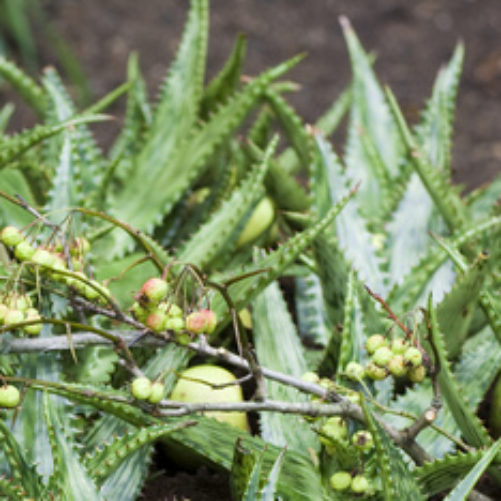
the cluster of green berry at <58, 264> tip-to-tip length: 65 millimetres
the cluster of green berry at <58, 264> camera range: 1059 millimetres
